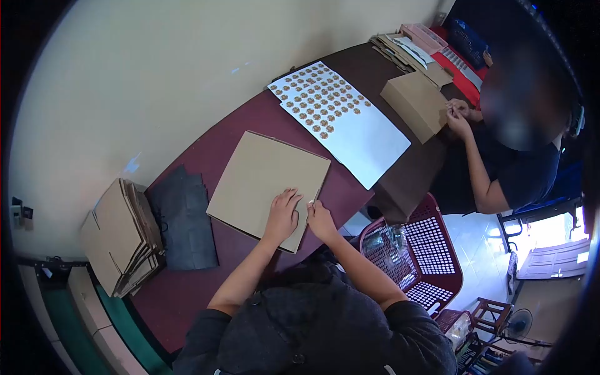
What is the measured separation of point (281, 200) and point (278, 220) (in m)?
0.061

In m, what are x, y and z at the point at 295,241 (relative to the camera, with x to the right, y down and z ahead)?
(-0.023, 0.148, 0.541)

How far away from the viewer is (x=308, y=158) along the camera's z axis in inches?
32.54

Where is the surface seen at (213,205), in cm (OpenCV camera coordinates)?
(-27.9, 4.8, 54.9)

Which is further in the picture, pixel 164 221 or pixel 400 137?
pixel 400 137

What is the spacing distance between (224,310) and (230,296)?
0.043m

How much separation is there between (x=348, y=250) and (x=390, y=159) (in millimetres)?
420

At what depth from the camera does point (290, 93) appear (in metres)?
0.728

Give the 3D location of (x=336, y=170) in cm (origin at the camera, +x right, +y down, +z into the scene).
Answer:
(12.6, -7.6, 71.4)

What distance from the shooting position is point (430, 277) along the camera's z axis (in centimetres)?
80.9

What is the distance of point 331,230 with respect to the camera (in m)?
0.484

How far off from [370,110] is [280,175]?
0.477m

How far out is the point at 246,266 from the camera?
0.417 metres

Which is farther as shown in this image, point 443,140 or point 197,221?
point 443,140

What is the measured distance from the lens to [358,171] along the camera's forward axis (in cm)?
65.2

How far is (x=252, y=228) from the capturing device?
547 mm

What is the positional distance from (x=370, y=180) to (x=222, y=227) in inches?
21.87

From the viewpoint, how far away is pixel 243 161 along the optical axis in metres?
0.701

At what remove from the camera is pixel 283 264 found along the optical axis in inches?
23.75

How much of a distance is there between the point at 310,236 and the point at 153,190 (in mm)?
697
